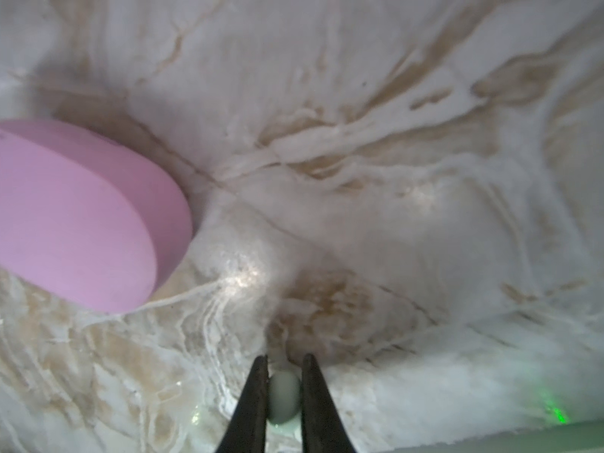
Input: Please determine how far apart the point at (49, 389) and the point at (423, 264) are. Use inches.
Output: approx. 7.7 inches
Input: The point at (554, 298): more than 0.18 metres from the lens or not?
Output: no
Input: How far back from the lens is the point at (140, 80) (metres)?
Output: approx. 0.067 metres
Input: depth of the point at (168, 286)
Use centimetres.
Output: approx. 9.3 centimetres
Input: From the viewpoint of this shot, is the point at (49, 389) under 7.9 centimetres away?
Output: no
